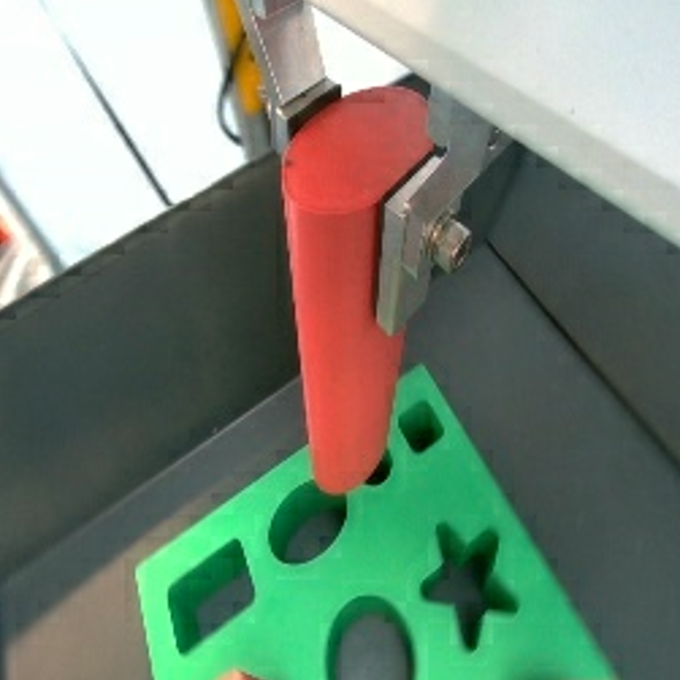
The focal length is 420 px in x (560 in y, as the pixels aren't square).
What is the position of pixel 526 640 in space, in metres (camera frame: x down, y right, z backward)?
(0.127, 0.105, -0.238)

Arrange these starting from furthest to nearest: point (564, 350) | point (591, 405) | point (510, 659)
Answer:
point (564, 350) → point (591, 405) → point (510, 659)

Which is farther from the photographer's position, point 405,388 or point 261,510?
point 405,388

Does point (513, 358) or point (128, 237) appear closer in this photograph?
point (128, 237)

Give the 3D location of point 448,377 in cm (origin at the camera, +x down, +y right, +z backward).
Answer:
(2.5, 9.5, -37.2)

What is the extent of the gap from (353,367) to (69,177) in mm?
290

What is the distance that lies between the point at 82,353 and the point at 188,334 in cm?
7.2

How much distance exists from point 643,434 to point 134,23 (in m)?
0.446

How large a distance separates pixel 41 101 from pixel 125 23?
0.072 m

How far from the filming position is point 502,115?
0.241ft

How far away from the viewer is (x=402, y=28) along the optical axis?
79mm

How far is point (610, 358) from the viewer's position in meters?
0.348

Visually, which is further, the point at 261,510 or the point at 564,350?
the point at 564,350

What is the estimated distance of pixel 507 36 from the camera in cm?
6.8

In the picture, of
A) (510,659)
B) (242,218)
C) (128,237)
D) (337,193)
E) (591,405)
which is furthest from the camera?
(591,405)

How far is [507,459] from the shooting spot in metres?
0.335

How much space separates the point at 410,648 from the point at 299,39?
25.5cm

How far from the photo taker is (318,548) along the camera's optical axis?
0.312 metres

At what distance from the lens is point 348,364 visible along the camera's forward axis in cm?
15.5

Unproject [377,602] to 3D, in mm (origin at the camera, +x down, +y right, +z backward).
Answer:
(126, 24, -269)

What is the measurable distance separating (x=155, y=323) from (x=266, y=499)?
0.127m

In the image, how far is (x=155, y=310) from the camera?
0.999 feet

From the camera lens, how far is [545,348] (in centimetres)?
37.4
